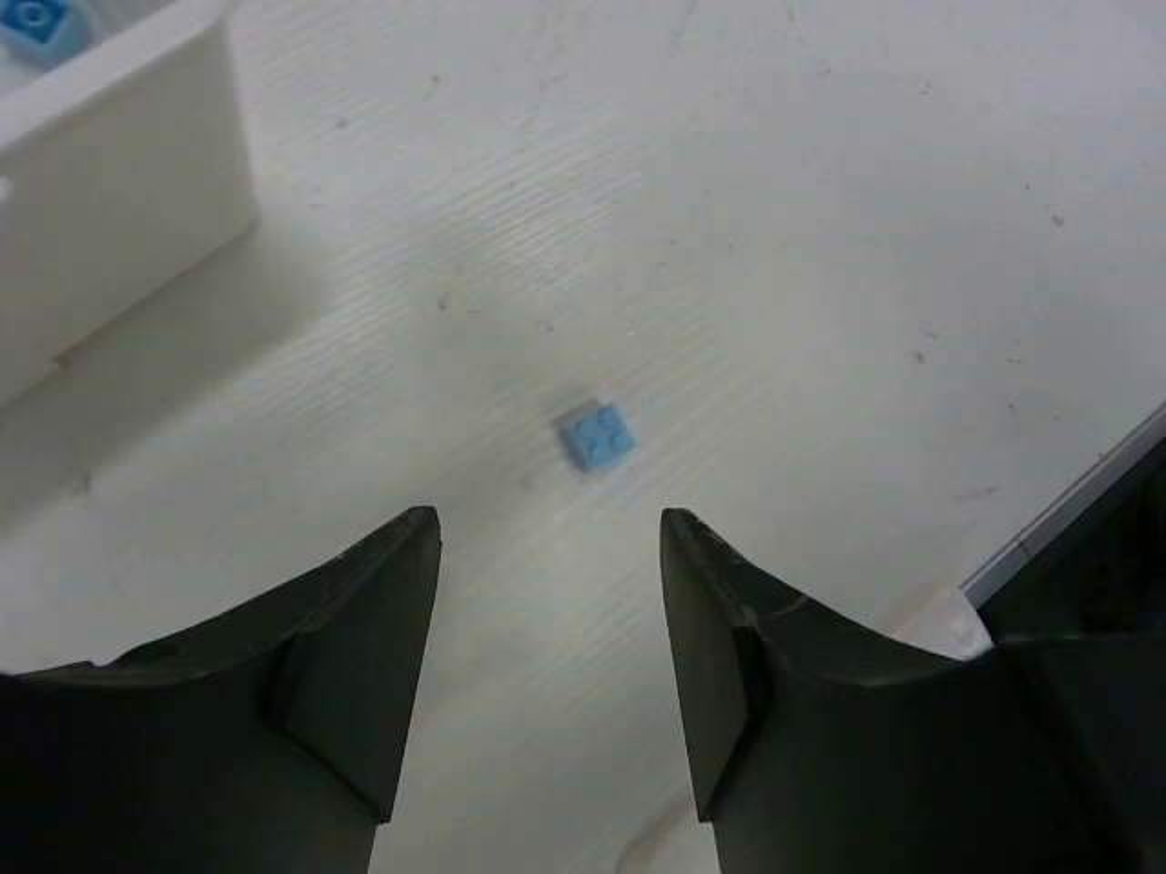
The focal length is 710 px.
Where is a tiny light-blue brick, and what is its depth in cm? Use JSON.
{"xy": [596, 437], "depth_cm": 21.5}
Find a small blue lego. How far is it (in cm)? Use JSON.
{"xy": [42, 31], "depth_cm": 18.6}
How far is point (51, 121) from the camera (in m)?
0.112
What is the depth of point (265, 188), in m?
0.208
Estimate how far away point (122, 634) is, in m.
0.187
